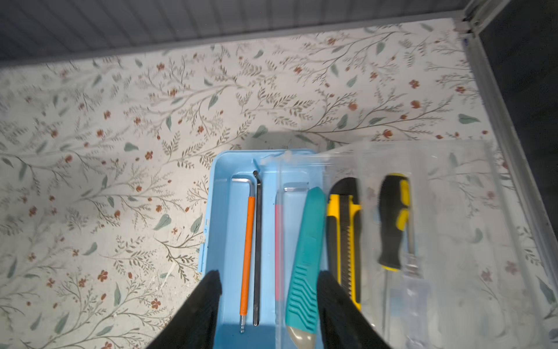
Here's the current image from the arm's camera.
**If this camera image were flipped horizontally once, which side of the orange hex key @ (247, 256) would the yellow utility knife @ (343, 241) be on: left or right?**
left

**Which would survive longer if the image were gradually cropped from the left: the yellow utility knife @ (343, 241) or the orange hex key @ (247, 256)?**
the yellow utility knife

